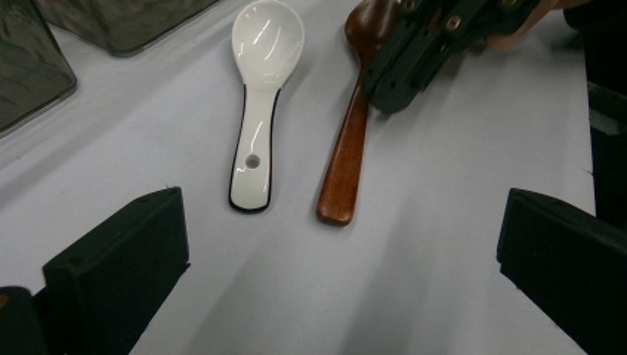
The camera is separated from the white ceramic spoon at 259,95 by 159 millimetres.
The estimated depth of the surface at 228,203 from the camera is 137 millimetres.
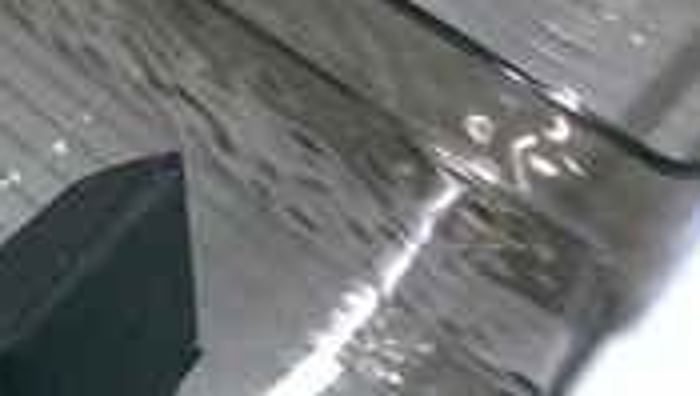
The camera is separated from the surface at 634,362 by 213 millimetres.
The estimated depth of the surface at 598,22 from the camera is 273 millimetres.
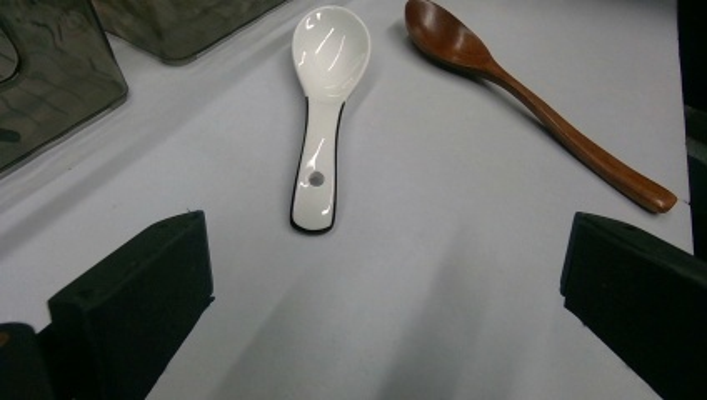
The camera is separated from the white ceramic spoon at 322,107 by 166 millimetres.
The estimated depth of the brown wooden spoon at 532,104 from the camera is 195 millimetres.
